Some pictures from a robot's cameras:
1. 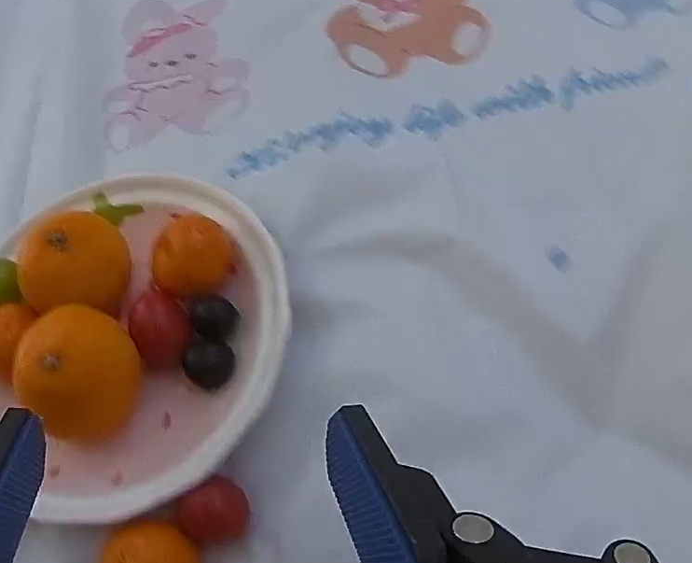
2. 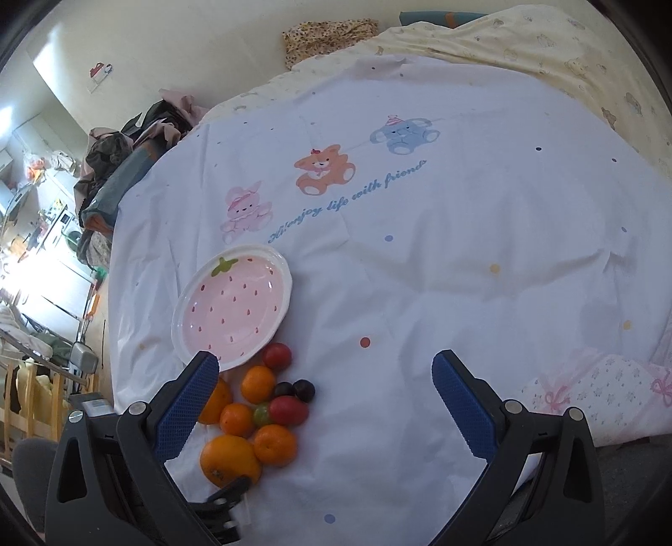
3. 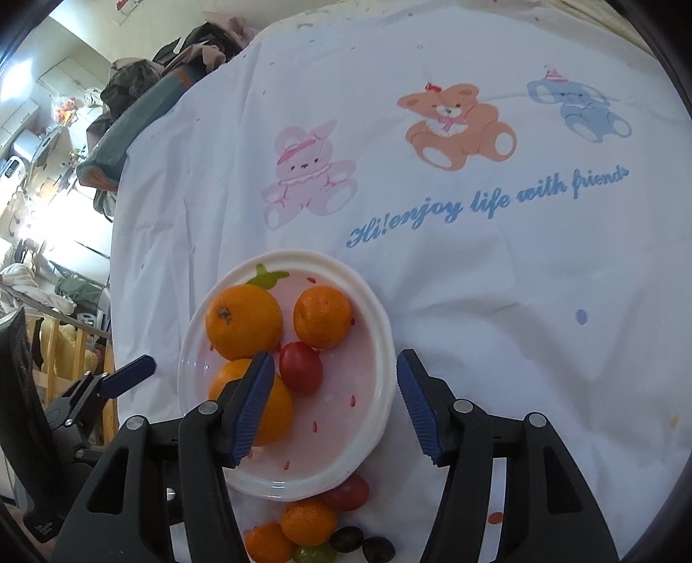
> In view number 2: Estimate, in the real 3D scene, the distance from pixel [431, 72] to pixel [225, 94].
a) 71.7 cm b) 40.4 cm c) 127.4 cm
c
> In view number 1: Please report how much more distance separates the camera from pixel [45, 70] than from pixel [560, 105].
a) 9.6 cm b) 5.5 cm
a
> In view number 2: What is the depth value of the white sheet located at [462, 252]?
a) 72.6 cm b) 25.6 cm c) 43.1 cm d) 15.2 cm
b
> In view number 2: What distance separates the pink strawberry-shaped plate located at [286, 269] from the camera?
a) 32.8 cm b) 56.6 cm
a
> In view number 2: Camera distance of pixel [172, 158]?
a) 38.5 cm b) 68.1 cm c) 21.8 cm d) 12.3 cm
b
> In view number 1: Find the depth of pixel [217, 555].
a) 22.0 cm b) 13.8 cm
a
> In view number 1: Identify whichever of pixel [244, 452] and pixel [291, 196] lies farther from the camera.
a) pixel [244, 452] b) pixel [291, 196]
b
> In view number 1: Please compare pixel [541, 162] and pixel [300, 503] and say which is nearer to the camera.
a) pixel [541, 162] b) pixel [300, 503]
b
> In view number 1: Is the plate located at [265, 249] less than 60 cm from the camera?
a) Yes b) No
a
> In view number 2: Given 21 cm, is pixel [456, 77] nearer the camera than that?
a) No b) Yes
a
